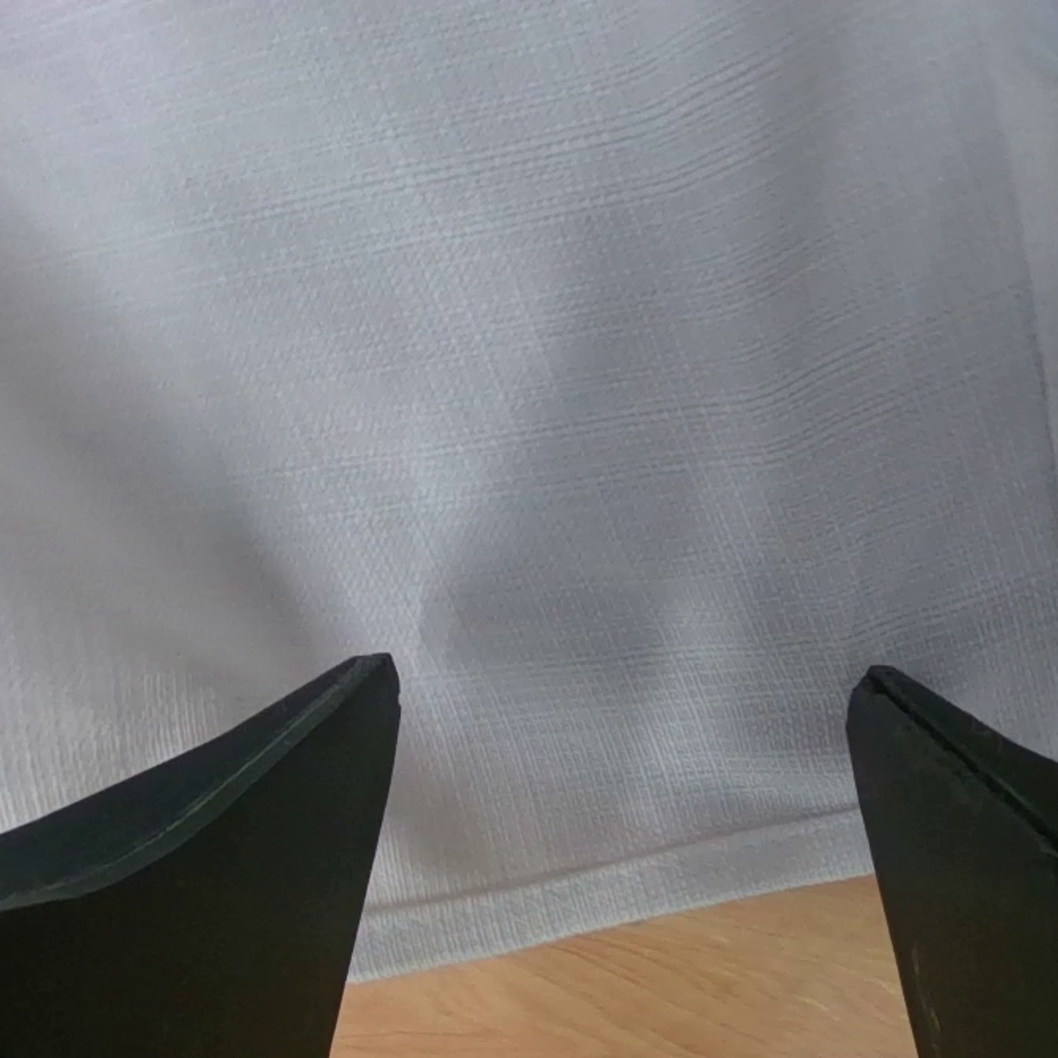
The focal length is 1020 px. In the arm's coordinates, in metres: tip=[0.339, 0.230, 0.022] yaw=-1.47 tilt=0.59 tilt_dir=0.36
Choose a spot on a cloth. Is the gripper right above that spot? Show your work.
Cloth: pixel (254, 338)
Going straight down, the gripper lands at: (638, 660)
Gap right in the image ≈ -0.056 m
Gap up in the image ≈ 0.048 m
Image right, in the arm's axes = (cos(yaw), sin(yaw)) = (cos(-1.47), sin(-1.47)) = (0.101, -0.995)
Image up, in the arm's axes = (-sin(yaw), cos(yaw)) = (0.995, 0.101)
Move = gap right * image right + gap up * image up = -0.056 * (0.101, -0.995) + 0.048 * (0.995, 0.101) = (0.042, 0.061) m
Target = tip + move = (0.339, 0.230) + (0.042, 0.061) = (0.381, 0.291) m
Length of the move = sqrt(0.042^2 + 0.061^2) = 0.074 m
Lined up (within 0.02 m)? 0.074 >= 0.02, so no
